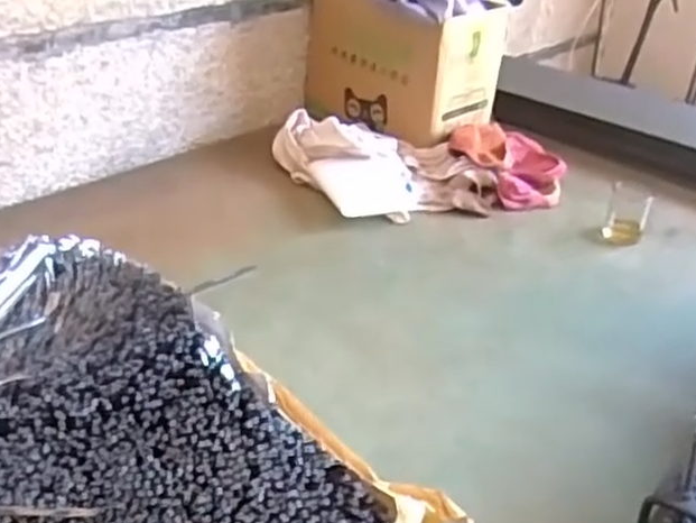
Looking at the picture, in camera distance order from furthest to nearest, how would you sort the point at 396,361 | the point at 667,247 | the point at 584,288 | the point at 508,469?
the point at 667,247, the point at 584,288, the point at 396,361, the point at 508,469

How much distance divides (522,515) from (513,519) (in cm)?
1.2

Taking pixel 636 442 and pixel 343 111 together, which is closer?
pixel 636 442

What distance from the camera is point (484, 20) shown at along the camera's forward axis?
1277 mm

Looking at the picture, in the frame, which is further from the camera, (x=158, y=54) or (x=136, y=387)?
(x=158, y=54)

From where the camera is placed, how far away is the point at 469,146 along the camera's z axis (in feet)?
4.097

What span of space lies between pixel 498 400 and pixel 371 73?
707mm

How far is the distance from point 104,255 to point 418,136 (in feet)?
2.242

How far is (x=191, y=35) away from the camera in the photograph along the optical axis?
1249 mm

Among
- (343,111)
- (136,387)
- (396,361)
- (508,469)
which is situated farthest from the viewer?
(343,111)

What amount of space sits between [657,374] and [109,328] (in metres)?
0.552

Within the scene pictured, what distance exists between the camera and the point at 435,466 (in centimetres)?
73.6

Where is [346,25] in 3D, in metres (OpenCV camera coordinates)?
(-0.002, -0.400, 1.353)

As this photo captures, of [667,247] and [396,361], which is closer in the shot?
[396,361]

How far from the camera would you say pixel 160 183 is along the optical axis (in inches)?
47.86

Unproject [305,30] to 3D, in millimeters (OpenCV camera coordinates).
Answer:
(-77, -416, 1439)

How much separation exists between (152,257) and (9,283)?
29.8 centimetres

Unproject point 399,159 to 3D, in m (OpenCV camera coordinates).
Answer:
(0.080, -0.158, 1.245)

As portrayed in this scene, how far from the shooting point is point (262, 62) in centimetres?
139.7

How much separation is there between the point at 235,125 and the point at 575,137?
0.611 m

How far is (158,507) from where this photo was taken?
529mm

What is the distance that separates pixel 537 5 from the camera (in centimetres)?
202.4

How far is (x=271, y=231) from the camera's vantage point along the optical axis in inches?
43.14
